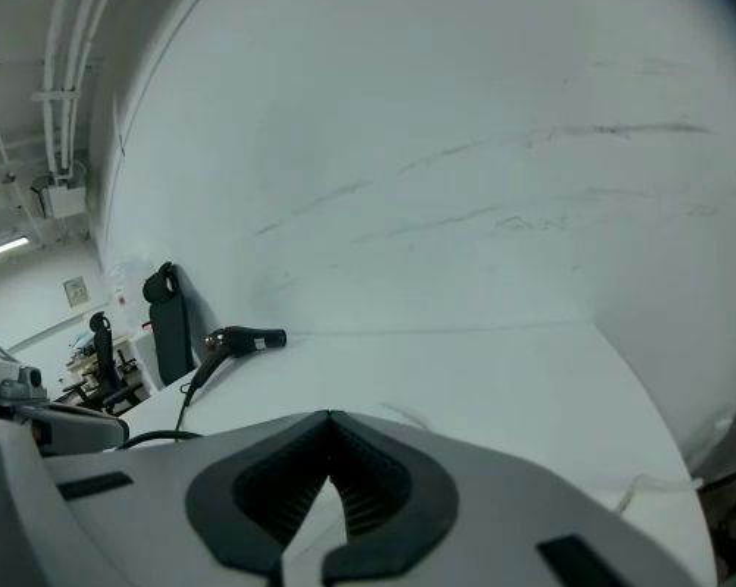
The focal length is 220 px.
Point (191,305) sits 0.886 m from the camera.
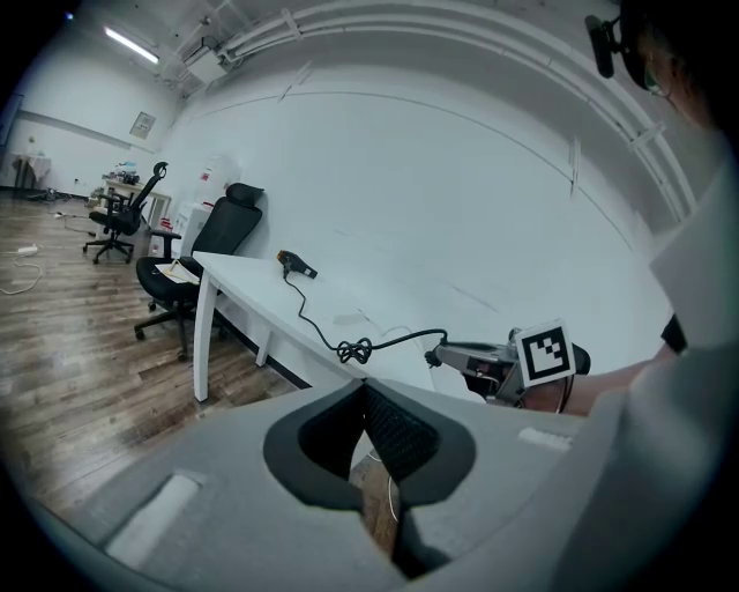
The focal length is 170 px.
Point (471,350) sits 0.230 m from the camera.
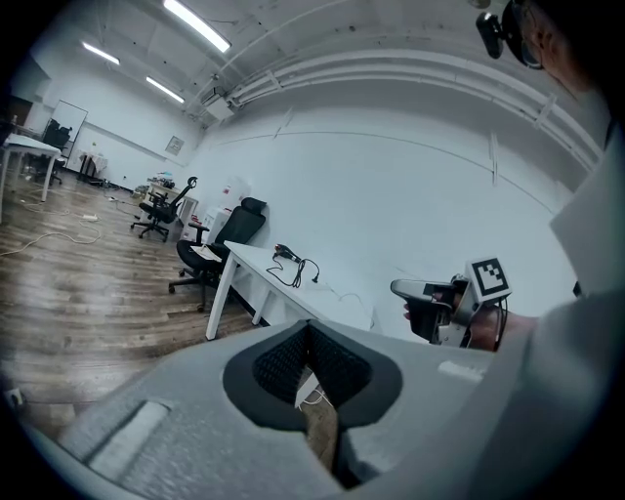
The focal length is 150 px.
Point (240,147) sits 2.239 m from the camera.
